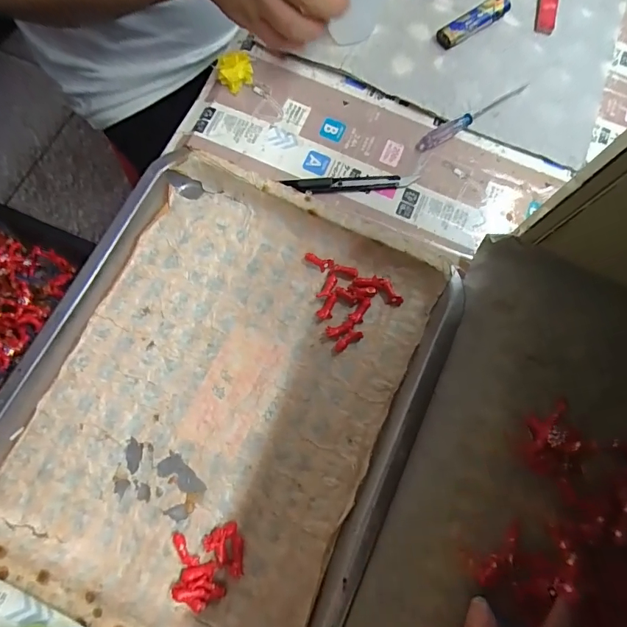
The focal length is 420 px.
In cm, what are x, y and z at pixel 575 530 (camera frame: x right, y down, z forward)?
(17.0, 14.1, 27.2)

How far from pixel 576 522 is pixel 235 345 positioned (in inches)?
10.21

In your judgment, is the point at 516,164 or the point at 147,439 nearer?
the point at 147,439

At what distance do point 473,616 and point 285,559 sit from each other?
0.116 meters

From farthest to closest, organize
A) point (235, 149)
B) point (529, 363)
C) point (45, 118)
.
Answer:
point (45, 118)
point (235, 149)
point (529, 363)

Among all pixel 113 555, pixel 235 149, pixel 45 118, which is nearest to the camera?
pixel 113 555

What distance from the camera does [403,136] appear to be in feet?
1.211

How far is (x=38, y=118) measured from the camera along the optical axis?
1.203m

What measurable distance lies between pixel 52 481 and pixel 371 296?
0.258 meters

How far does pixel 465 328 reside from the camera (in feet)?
1.012

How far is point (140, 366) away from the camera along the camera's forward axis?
1.000ft

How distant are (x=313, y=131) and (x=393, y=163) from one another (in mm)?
76

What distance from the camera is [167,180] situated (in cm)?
33.2

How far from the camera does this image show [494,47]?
394mm

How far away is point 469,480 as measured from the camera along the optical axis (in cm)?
28.3

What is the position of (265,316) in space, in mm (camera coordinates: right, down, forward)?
(-37, 3, 319)

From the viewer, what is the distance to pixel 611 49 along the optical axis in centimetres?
40.7

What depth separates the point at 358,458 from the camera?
294mm

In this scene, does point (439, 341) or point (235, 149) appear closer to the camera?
point (439, 341)

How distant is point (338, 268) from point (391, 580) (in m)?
0.216

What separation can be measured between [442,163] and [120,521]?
37.4 centimetres

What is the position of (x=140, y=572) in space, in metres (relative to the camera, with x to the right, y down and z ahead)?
(-0.111, 0.167, 0.270)
